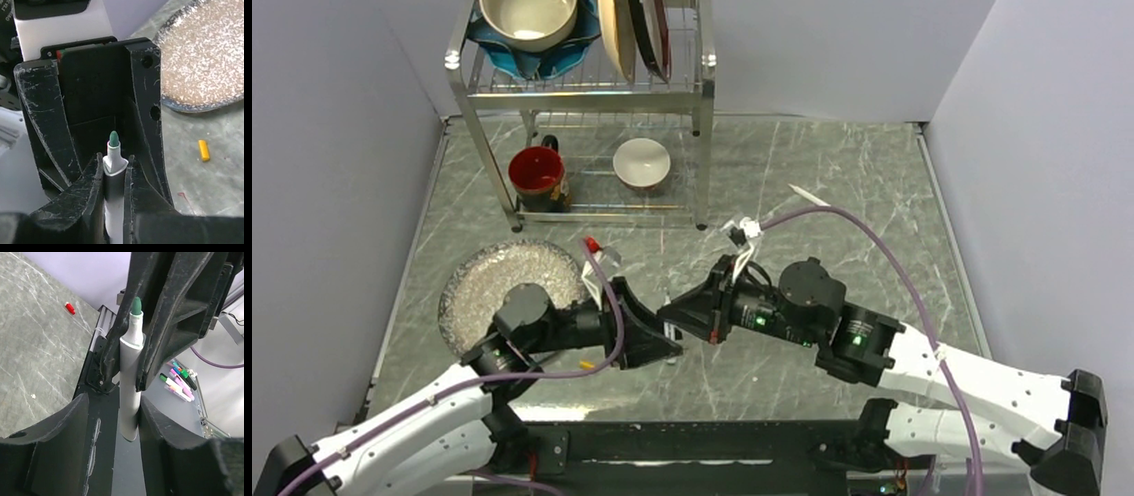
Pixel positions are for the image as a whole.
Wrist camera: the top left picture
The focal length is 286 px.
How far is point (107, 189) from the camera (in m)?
0.10
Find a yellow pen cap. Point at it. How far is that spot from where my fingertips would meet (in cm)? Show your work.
Where the fingertips would meet: pixel (116, 162), depth: about 14.9 cm
Yellow pen cap: pixel (204, 150), depth: about 43.0 cm
Ahead = object depth - fingertip depth = 43.0 - 14.9 = 28.1 cm
Right of the fingertips: about 12.2 cm
Down from the fingertips: about 1.6 cm
Distance = sqrt(ahead^2 + right^2 + down^2) = sqrt(28.1^2 + 12.2^2 + 1.6^2) = 30.7 cm
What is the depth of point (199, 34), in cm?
54.3
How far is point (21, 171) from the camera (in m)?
0.70
